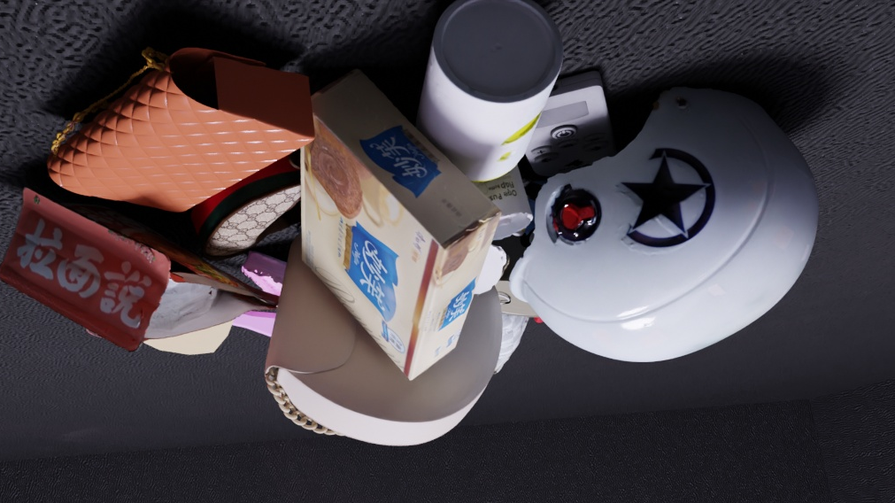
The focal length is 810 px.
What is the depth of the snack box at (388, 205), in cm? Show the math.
Endpoints: (357, 70), (413, 378)
Physical size ≈ 24.1 cm
Size in the image = √((413 − 357)² + (378 − 70)²) = 313 px
Distance = focal length × physical size ÷ size in the image = 810 × 24.1 ÷ 313 = 62.4 cm
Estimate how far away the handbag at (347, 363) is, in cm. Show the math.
Endpoints: (275, 319), (494, 374)
Physical size ≈ 21.0 cm
Size in the image = √((494 − 275)² + (374 − 319)²) = 226 px
Distance = focal length × physical size ÷ size in the image = 810 × 21.0 ÷ 226 = 75.3 cm
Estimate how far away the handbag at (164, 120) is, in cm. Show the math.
Endpoints: (49, 173), (308, 79)
Physical size ≈ 19.0 cm
Size in the image = √((308 − 49)² + (173 − 79)²) = 276 px
Distance = focal length × physical size ÷ size in the image = 810 × 19.0 ÷ 276 = 55.8 cm
